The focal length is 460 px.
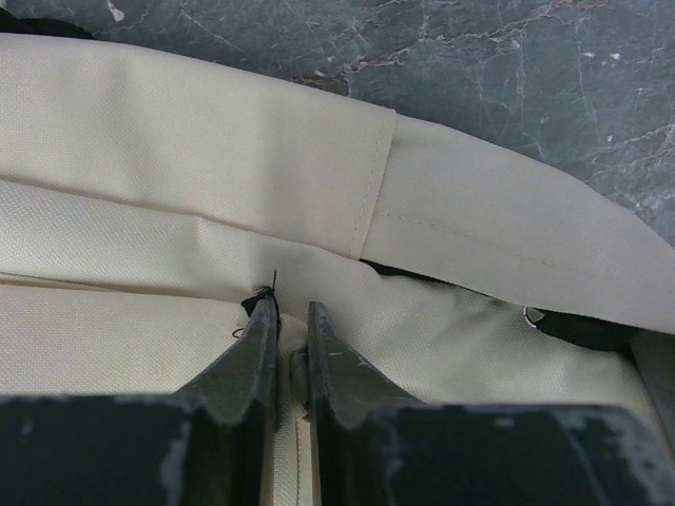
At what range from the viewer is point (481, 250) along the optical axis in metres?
0.155

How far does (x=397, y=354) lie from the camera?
0.152 meters

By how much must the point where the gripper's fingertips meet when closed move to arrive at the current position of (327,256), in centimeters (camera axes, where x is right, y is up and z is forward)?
(1.0, 1.8, 0.1)

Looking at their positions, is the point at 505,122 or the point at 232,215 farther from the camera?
the point at 505,122

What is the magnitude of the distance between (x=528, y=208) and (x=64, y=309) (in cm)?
15.6

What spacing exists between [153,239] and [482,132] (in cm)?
14.2

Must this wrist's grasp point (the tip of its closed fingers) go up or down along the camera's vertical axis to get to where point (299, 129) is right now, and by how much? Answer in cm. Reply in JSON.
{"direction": "up", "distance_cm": 5.9}

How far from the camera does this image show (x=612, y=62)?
0.632ft

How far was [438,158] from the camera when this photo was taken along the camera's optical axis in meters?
0.156

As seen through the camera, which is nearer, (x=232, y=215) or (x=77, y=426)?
(x=77, y=426)

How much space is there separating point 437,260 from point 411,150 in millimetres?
38

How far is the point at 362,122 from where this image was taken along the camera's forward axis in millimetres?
151

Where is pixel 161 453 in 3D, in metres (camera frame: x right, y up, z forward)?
(-0.012, -0.014, 0.030)

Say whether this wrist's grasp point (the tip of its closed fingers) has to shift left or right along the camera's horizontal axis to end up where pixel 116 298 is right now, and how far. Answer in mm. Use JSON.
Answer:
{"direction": "left", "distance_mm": 58}

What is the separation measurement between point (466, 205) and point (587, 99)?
0.290 ft

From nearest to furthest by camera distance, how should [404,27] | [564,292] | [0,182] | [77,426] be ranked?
[77,426] < [0,182] < [564,292] < [404,27]

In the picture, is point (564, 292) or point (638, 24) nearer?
point (564, 292)

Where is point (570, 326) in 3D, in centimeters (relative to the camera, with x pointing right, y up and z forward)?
(8.2, -2.6, 16.7)

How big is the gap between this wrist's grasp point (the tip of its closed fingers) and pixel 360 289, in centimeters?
2.2

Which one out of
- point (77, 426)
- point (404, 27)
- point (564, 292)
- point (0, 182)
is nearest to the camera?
point (77, 426)

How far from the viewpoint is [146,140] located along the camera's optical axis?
5.51 inches

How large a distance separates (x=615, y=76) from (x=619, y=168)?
39mm

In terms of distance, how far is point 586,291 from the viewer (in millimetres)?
154

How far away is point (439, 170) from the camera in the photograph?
6.13 inches

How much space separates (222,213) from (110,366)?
0.200 ft

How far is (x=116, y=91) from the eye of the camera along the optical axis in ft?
0.449

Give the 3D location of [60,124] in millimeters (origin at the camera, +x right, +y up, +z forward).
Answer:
(-86, 40, 134)
